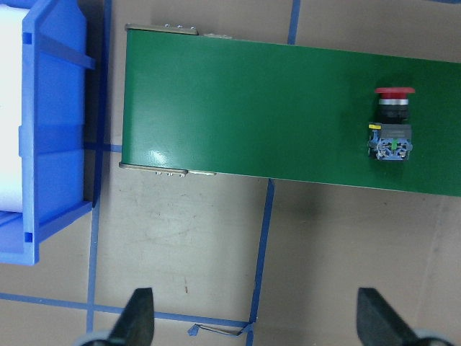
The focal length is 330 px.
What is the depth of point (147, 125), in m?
0.38
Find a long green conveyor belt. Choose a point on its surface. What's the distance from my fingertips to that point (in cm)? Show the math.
Where the fingertips would meet: at (258, 294), depth ~ 16.0 cm
Long green conveyor belt: at (215, 104), depth ~ 38.0 cm
Forward = object depth - fingertip depth = 38.0 - 16.0 = 22.0 cm
Right of the fingertips ~ -3.2 cm
Down from the fingertips ~ -13.7 cm
Distance = sqrt(forward**2 + right**2 + down**2) = sqrt(22.0**2 + (-3.2)**2 + (-13.7)**2) = 26.1 cm
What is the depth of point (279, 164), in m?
0.39
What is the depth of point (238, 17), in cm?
42.9
